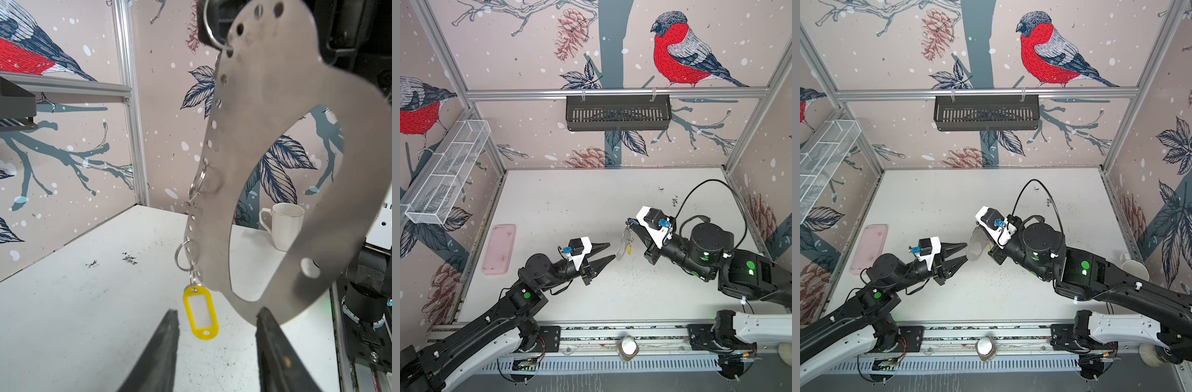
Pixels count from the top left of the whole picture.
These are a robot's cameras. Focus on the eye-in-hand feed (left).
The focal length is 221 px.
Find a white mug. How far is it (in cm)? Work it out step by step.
Location: (283, 224)
Opposite edges: (273, 245), (285, 202)
Apparent size = sqrt((285 - 273)^2 + (245 - 202)^2) = 45 px
Real size: about 12.1 cm
Distance from the camera = focal length * real size / apparent size = 221 * 12.1 / 45 = 59.4 cm
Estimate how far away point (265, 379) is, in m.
0.08
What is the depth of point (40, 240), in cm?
62.2
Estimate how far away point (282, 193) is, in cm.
72.7
